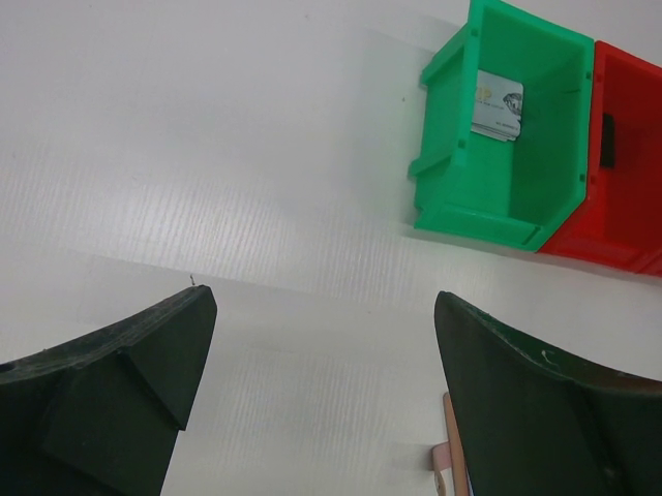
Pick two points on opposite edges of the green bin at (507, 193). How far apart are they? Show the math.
Physical span ≈ 13.4 cm
Edges: (425, 114), (588, 134)
Span in the image = sqrt((588 - 425)^2 + (134 - 114)^2) = 164 px
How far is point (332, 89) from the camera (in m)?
0.351
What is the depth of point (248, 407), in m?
0.308
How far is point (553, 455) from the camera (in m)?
0.068
